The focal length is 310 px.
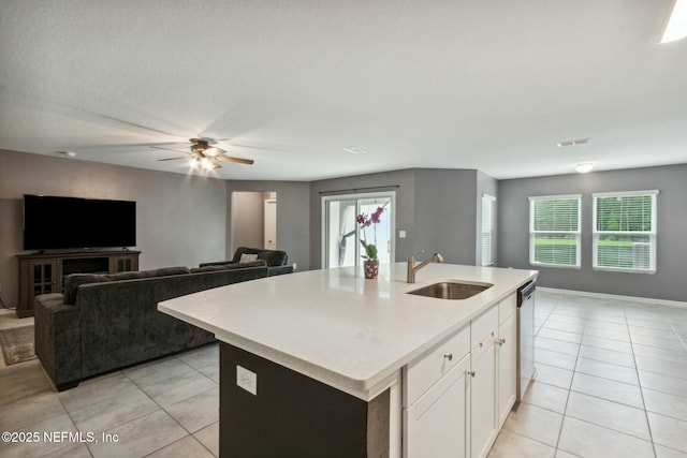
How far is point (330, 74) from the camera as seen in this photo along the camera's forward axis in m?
2.19

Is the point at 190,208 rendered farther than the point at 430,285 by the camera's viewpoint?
Yes

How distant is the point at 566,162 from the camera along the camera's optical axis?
5.01 metres

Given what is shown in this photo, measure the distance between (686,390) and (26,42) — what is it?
5.23 metres

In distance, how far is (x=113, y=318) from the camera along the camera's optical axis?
104 inches

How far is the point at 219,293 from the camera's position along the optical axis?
1730mm

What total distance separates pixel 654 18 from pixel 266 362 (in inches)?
97.3

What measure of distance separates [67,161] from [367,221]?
540 cm

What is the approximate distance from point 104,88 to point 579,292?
7.65 meters

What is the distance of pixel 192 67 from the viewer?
2107 millimetres

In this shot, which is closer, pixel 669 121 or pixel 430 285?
pixel 430 285

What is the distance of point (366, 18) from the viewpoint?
161cm

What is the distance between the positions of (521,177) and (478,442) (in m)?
6.23

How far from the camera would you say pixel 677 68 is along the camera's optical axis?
2.06 metres

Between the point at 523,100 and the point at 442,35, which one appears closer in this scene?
the point at 442,35

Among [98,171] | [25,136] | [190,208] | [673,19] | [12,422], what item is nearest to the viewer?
[673,19]

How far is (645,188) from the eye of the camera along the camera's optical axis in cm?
540

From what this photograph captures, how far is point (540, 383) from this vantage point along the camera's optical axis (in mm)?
2684

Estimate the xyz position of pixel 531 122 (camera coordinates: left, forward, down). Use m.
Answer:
(-1.88, 3.14, -1.06)

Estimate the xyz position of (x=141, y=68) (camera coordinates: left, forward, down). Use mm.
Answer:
(1365, 2123, -1086)

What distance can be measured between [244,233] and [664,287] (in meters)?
8.87

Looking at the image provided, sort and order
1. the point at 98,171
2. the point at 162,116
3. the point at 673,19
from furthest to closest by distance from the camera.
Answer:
the point at 98,171 > the point at 162,116 > the point at 673,19

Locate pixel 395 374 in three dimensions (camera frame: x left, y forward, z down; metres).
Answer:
(-0.17, 1.02, 0.47)
